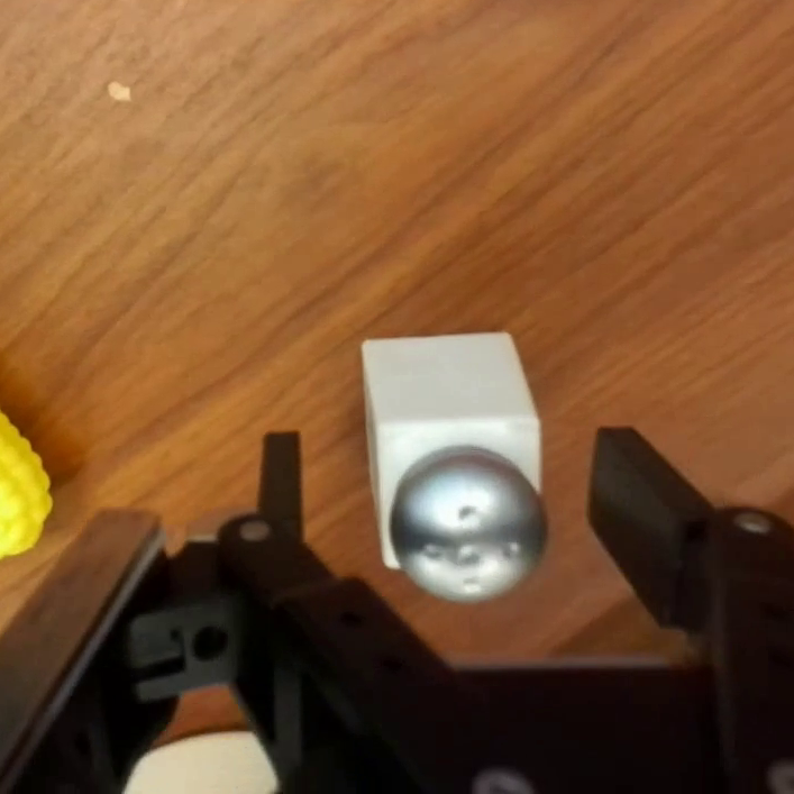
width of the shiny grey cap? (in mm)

Approx. 26 mm

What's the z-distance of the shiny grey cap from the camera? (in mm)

Approx. 137 mm

